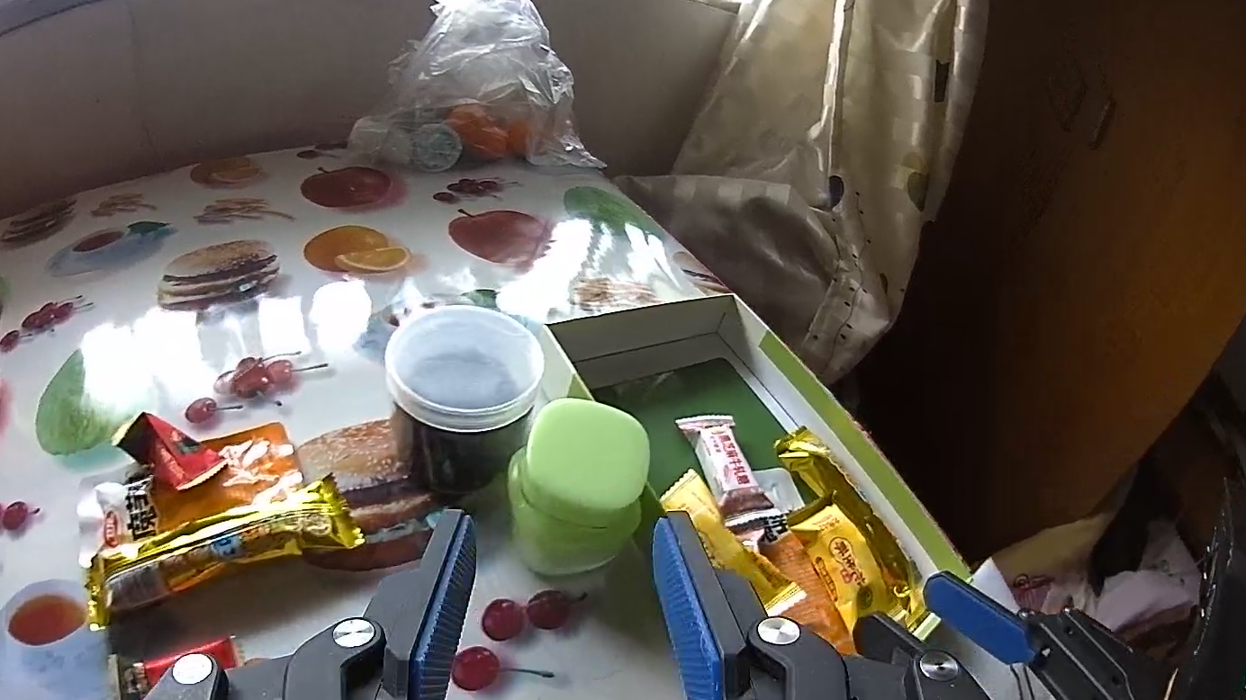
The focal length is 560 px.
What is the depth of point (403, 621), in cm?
8.2
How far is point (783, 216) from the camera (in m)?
0.646
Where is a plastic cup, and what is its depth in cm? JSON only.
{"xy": [461, 369], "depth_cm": 23.3}
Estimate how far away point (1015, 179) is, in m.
0.596
